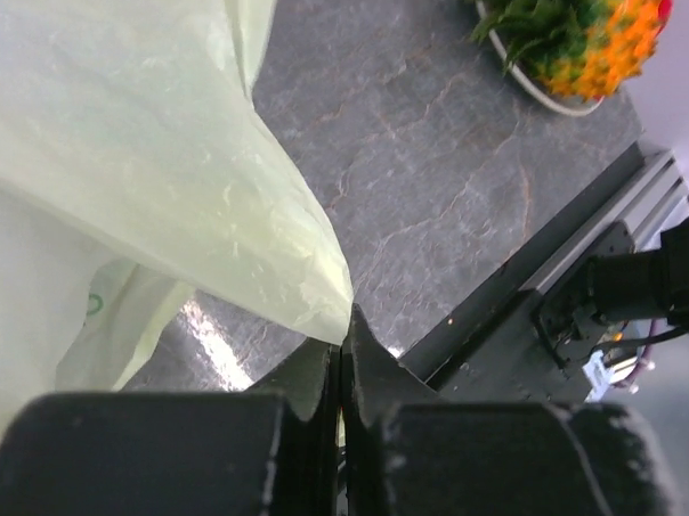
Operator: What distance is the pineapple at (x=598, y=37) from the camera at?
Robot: 34.2 centimetres or so.
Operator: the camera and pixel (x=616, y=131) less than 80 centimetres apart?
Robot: yes
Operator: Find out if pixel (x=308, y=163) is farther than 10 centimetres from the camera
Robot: yes
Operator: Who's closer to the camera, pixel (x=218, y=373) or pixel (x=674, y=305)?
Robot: Pixel (x=218, y=373), I think.
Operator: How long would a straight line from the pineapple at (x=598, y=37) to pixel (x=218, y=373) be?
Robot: About 36.7 centimetres apart.
